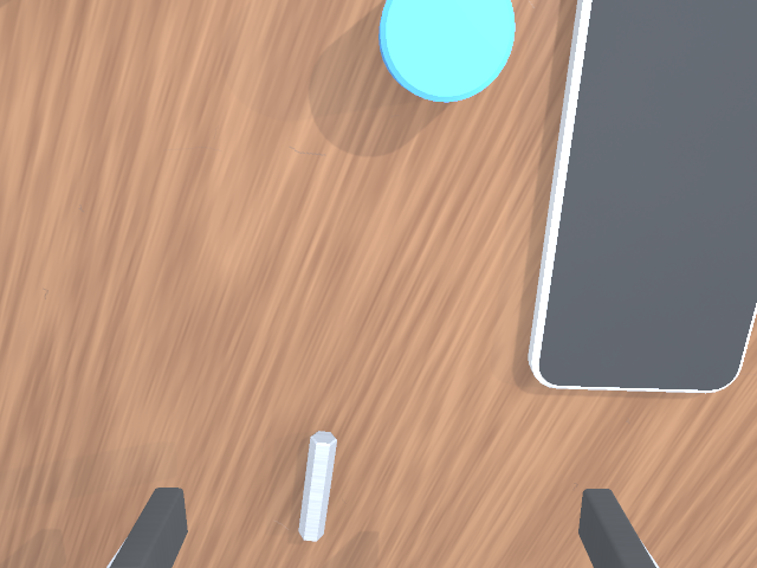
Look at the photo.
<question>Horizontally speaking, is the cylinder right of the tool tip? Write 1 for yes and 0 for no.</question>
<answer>1</answer>
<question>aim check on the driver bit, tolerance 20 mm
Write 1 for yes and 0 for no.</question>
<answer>0</answer>
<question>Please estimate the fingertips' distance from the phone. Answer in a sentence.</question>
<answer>The gap is 122 mm.</answer>
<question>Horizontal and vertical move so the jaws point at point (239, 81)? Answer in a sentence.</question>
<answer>Slide 43 mm left and 105 mm up.</answer>
